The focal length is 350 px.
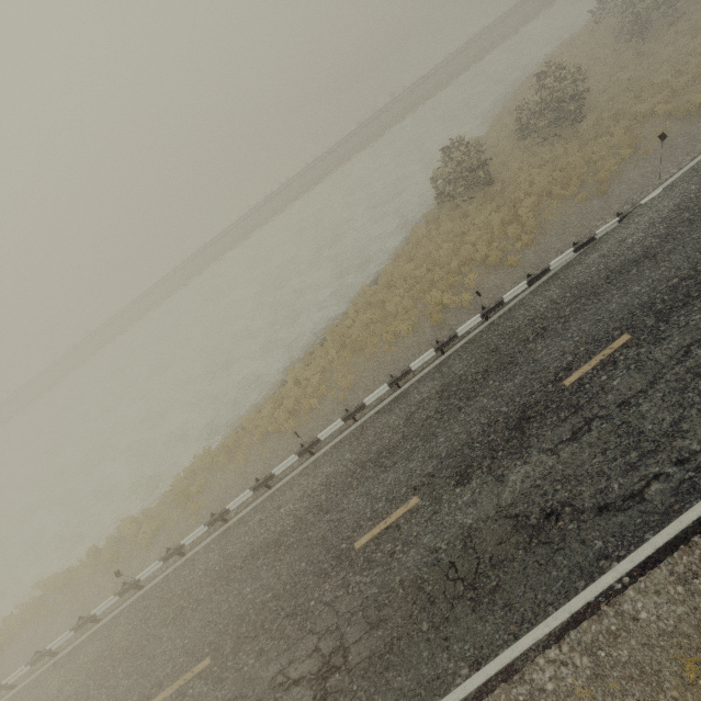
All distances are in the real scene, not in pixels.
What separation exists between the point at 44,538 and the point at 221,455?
1392 cm

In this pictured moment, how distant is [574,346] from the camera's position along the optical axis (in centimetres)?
1035

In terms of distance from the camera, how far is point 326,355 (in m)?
16.6

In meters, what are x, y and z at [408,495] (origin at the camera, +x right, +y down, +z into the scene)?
(1.65, 4.12, 9.99)

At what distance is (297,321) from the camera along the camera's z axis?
20.6 metres

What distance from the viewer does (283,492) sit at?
40.7 ft

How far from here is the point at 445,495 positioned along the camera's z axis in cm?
948

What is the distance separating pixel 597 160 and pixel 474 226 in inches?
223

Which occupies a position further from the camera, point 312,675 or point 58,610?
point 58,610

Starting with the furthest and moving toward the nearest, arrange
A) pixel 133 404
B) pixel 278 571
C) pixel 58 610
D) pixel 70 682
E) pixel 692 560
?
pixel 133 404 > pixel 58 610 > pixel 70 682 > pixel 278 571 > pixel 692 560

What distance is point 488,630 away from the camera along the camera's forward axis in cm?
742

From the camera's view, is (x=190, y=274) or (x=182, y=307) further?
(x=190, y=274)

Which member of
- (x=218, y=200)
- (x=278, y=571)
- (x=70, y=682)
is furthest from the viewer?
(x=218, y=200)

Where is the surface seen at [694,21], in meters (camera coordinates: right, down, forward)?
(18.01, -17.22, 18.41)

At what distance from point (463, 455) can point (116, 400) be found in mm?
27351

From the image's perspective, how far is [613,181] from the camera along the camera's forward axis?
46.8 feet

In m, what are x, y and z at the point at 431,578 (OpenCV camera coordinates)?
(1.96, 5.50, 8.46)

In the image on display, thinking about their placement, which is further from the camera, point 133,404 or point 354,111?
point 354,111

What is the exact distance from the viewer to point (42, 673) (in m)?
12.7

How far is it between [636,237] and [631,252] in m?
0.78

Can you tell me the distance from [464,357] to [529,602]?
6.99 meters

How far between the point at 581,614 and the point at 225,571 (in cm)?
998

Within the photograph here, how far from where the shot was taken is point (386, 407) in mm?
12507
